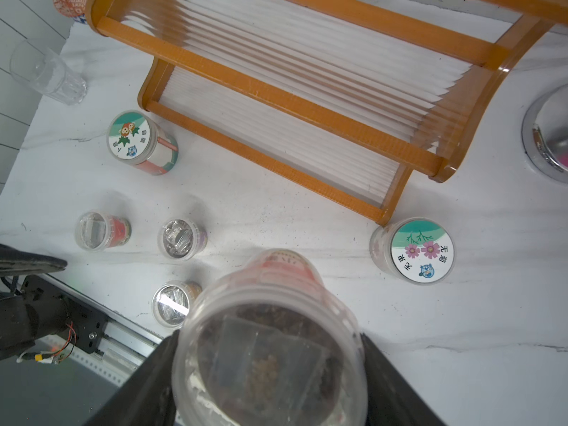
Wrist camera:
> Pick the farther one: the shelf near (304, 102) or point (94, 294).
Point (94, 294), by depth.
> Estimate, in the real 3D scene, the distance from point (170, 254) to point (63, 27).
Looks like 62.3cm.
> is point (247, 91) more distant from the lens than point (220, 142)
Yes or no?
no
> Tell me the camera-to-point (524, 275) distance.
The camera is 39.7cm from point (524, 275).
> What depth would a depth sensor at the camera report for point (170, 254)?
Looks like 38.1cm.
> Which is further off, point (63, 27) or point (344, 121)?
Point (63, 27) sits farther back.
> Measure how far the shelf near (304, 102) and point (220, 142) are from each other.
My estimate is 20.7cm.
